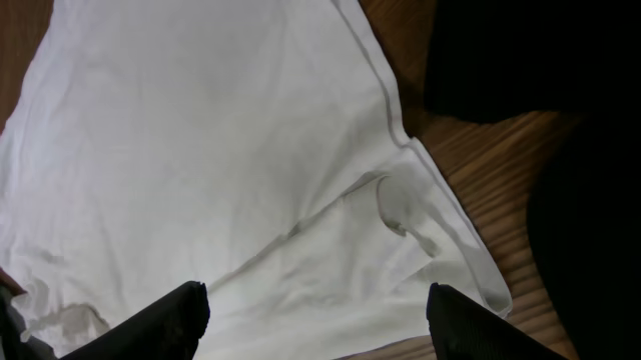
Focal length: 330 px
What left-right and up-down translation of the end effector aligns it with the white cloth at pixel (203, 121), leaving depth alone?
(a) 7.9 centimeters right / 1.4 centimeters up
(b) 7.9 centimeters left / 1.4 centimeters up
b
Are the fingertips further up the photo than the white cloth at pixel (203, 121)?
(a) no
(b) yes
a
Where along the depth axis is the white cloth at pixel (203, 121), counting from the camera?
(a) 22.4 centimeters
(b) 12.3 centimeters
a
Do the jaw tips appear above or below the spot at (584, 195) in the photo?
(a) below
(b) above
a
